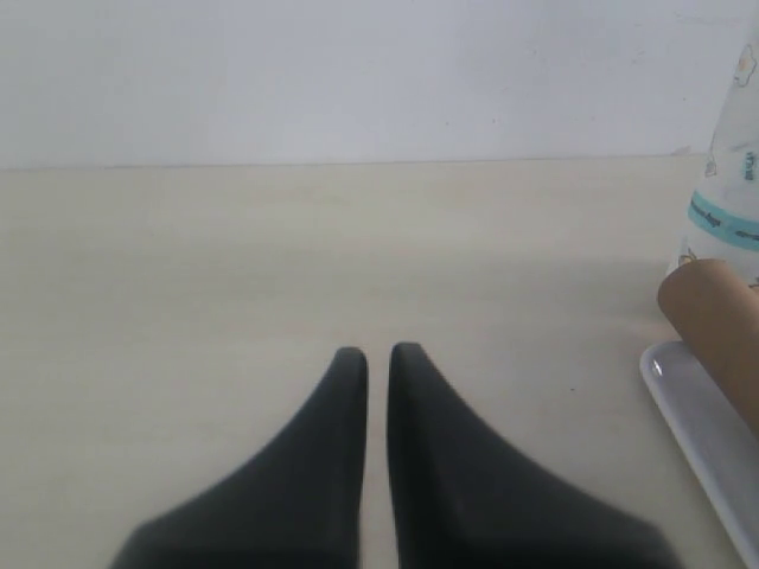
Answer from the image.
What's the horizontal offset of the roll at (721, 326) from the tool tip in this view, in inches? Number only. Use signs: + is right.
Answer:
7.5
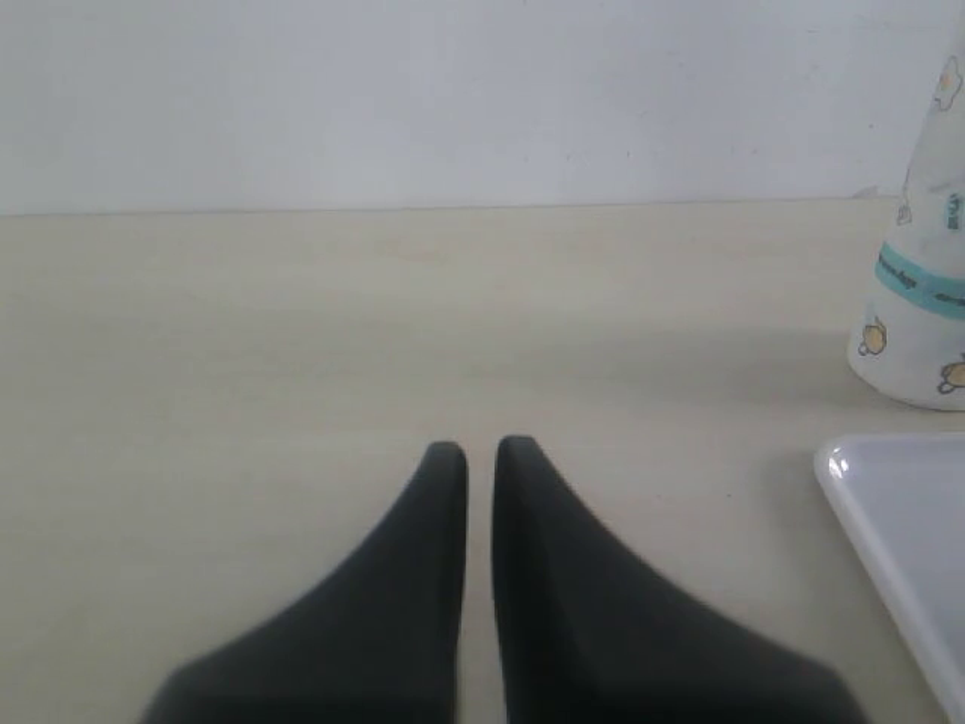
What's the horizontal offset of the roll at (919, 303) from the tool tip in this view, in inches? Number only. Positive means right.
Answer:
9.2
